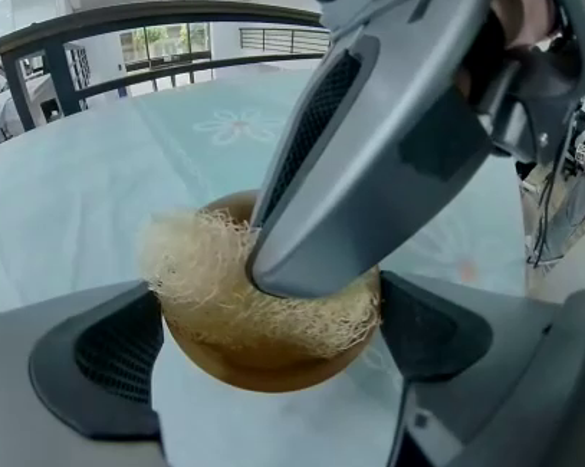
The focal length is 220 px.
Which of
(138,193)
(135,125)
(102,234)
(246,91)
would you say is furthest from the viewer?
(246,91)

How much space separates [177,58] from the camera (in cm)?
366.8

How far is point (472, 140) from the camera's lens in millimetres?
48

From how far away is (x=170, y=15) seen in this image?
1.290 feet

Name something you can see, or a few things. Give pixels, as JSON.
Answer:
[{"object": "bowl", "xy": [275, 359]}]

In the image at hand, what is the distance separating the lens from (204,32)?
3.512 meters

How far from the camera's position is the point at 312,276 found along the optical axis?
0.079 metres

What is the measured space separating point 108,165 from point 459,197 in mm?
489

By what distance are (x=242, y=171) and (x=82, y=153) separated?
28.1cm

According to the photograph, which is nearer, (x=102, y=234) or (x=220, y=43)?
(x=102, y=234)

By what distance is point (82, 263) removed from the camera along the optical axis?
148 mm

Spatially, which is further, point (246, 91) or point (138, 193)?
point (246, 91)

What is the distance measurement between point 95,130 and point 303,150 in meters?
0.451

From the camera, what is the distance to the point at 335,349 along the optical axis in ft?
0.291

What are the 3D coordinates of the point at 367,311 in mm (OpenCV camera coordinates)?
(29, 31, 86)

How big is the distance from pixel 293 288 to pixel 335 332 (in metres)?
0.025

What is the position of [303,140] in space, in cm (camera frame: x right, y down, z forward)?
(0.7, -4.8, 10.6)

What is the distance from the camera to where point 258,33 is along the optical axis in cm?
380.9
